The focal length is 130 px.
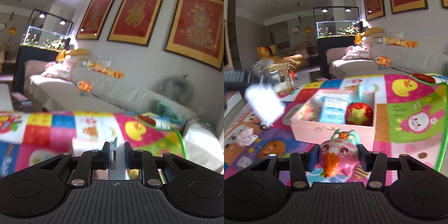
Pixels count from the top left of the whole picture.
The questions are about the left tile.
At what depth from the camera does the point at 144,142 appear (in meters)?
0.55

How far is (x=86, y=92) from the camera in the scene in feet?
4.82

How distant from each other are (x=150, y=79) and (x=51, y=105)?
1085 millimetres

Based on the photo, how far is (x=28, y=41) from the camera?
1.68 metres

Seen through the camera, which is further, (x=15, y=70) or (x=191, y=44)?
(x=15, y=70)

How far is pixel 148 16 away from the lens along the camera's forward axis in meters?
1.31

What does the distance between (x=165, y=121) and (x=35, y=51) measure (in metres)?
2.24

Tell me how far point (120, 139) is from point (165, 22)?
1516mm

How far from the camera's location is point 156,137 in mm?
567

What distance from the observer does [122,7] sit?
5.064 feet

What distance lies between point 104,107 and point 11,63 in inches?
134.27

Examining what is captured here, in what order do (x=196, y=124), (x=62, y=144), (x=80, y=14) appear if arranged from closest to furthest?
(x=62, y=144), (x=196, y=124), (x=80, y=14)

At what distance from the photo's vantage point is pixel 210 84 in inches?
38.62

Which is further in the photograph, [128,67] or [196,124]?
[128,67]

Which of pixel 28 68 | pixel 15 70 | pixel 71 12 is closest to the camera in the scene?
pixel 28 68

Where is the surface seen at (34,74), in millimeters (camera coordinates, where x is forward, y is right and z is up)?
(1703, -1226, 592)

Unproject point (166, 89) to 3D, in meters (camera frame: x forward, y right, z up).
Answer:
(1.177, 0.533, 0.220)

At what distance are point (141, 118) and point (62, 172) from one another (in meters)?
0.67

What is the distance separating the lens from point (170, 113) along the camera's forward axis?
93.8 centimetres

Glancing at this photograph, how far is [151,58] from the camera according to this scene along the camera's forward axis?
4.471 ft

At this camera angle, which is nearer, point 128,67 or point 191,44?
point 191,44

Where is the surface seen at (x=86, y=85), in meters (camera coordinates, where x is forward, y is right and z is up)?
(1.568, -0.312, 0.328)

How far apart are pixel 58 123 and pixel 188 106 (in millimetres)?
1118
